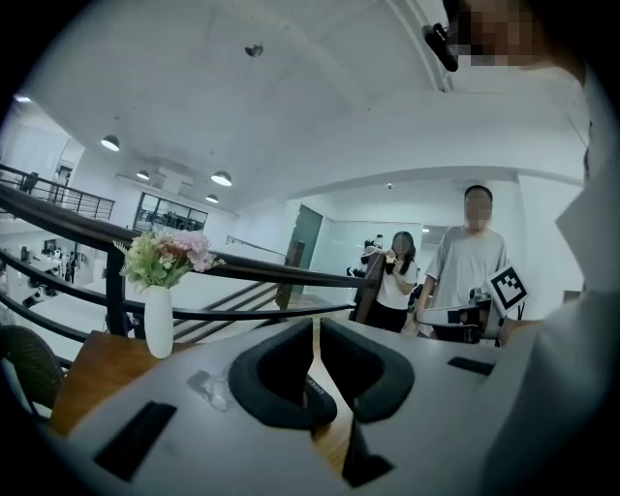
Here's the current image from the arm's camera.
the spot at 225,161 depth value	3.54 metres
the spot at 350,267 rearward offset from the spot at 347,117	1.63 metres
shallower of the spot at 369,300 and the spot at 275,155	The spot at 369,300
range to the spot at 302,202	3.49 metres
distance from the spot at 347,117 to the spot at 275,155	2.02 metres
